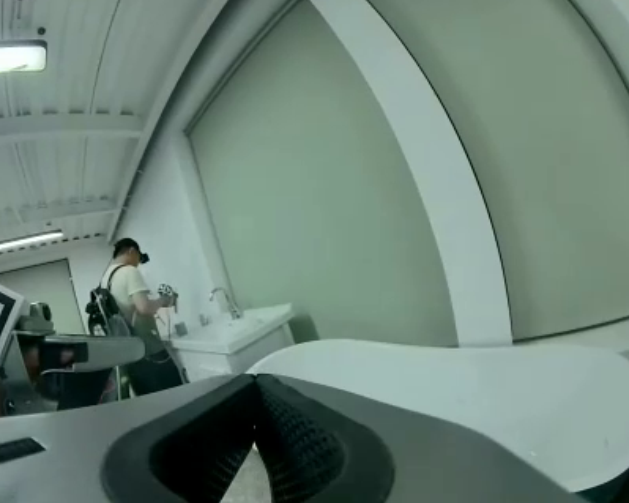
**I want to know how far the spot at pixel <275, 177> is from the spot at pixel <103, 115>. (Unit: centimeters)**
189.8 centimeters

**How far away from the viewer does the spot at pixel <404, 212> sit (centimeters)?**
112.7 centimeters

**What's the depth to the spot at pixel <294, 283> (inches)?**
62.1 inches

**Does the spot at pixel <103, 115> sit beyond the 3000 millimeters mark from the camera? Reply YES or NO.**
NO

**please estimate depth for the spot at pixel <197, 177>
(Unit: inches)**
78.8 inches

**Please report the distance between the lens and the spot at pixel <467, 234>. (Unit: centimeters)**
85.2 centimeters

